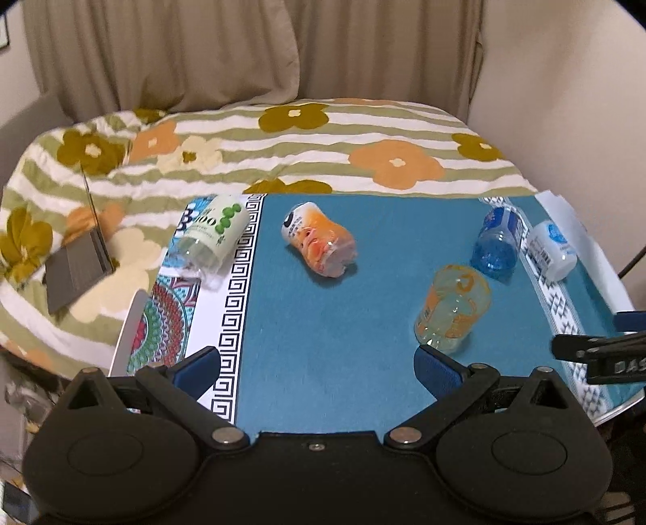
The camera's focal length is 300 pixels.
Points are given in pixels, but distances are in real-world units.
I'm wondering how far the point at [359, 67] is from the point at [215, 121]. Round it.
around 0.74 metres

The point at [540, 335] is how far from the camera? Round it.
around 0.31 metres

Of the point at [359, 67] and the point at [436, 148], which is a longer way from the camera?
the point at [359, 67]

How far does the point at [458, 87] lie from the point of view of this shot? Round it.
around 1.19 metres

